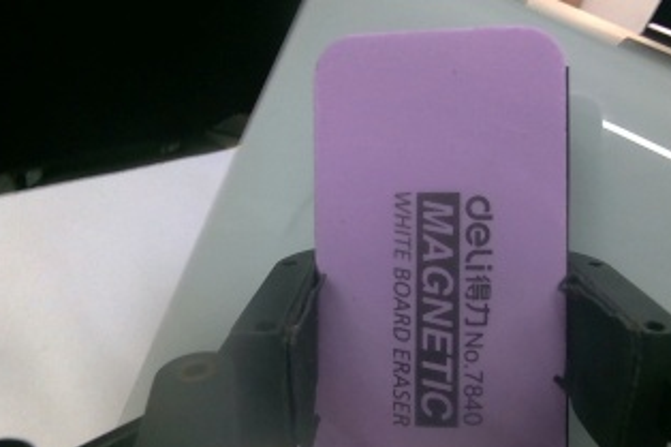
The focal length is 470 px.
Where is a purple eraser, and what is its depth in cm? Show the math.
Pixel: (443, 178)
Opposite edges: (321, 270), (565, 270)
Span in pixels = 565 − 321 = 244 px
Physical span ≈ 4.7 cm
Distance from the camera = focal length × physical span ÷ span in pixels = 470 × 4.7 ÷ 244 = 9.1 cm
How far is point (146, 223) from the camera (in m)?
0.417
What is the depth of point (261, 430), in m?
0.073
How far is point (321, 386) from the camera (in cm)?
9.2
